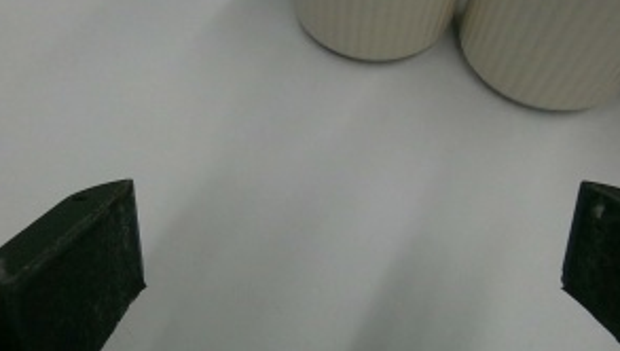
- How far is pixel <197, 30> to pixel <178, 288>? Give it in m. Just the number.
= 0.141
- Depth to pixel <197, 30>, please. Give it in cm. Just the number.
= 24.9
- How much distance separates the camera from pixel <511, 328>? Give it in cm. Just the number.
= 17.5
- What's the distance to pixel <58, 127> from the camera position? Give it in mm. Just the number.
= 220
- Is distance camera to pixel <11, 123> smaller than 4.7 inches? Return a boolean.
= false
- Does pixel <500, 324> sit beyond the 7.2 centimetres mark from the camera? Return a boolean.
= true
